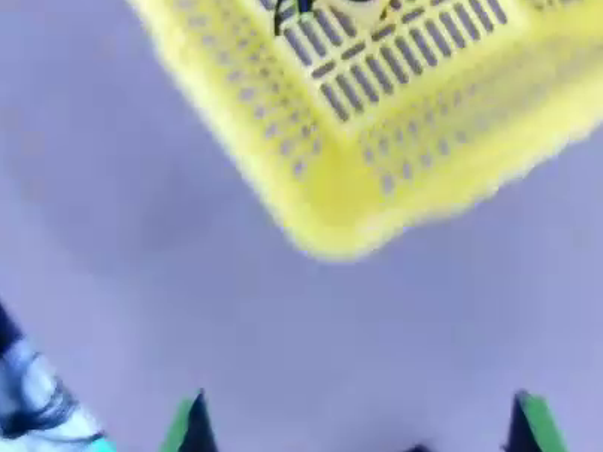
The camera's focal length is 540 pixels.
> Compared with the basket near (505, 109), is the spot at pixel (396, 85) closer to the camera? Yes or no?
no
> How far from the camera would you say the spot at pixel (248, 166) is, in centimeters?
Maybe 24.4cm.
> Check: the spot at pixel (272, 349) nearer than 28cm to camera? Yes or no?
no
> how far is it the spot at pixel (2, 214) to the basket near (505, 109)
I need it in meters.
That's roughly 0.438m.
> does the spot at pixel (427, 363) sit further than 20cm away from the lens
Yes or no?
yes
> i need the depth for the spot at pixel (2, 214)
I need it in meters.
Maybe 0.460m.
